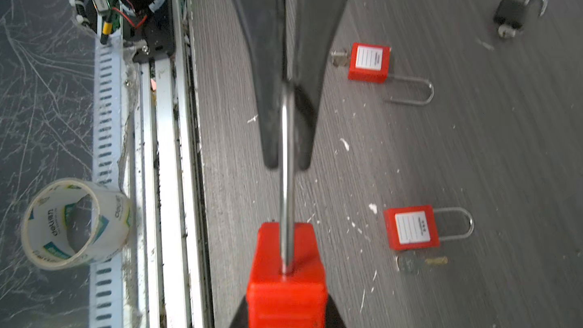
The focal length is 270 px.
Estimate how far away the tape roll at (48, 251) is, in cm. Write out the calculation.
True span ≈ 8.5 cm
Edge pixels: (68, 178), (83, 263)
Span in the image = √((83 - 68)² + (263 - 178)²) = 86 px
Distance = focal length · true span / span in the image = 270 · 8.5 / 86 = 26.7 cm
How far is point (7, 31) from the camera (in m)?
0.419
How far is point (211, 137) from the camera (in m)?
0.347
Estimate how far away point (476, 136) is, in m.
0.315
